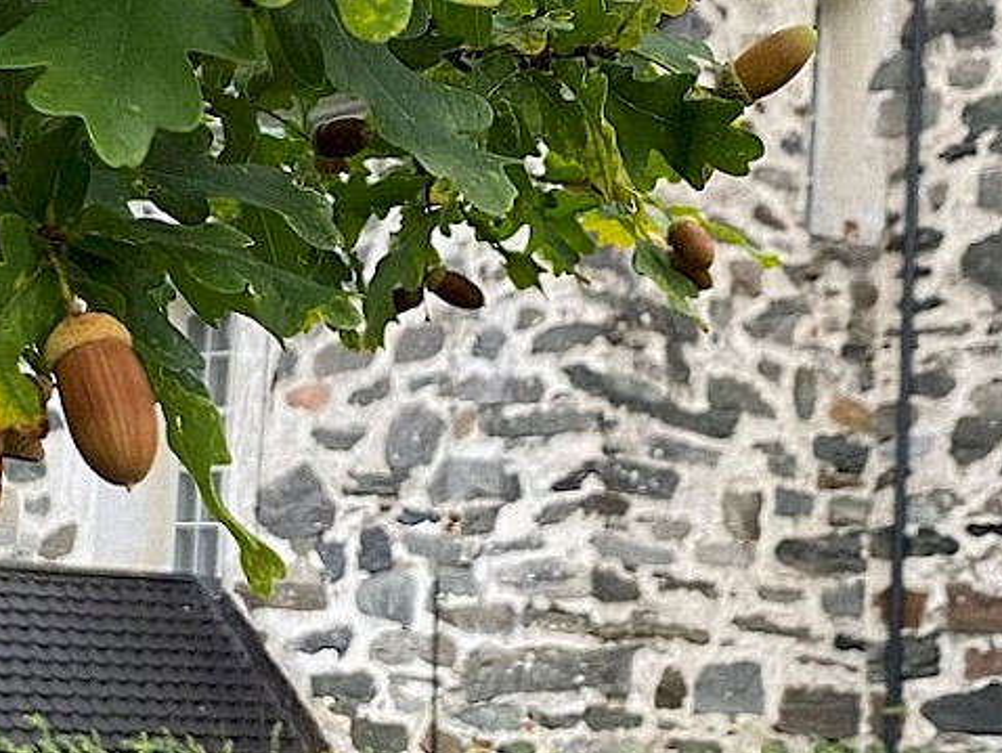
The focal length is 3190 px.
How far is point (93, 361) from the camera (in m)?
0.551
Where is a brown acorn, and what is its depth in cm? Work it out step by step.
Position in the image: (103, 395)
Edges: (78, 313), (133, 483)
Apparent size = sqrt((133 - 78)**2 + (483 - 313)**2) = 179 px
Physical size ~ 3.1 cm
Depth = focal length * physical size / apparent size = 3190 * 3.1 / 179 = 55.2 cm
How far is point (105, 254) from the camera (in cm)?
57.2
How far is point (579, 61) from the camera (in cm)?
65.9
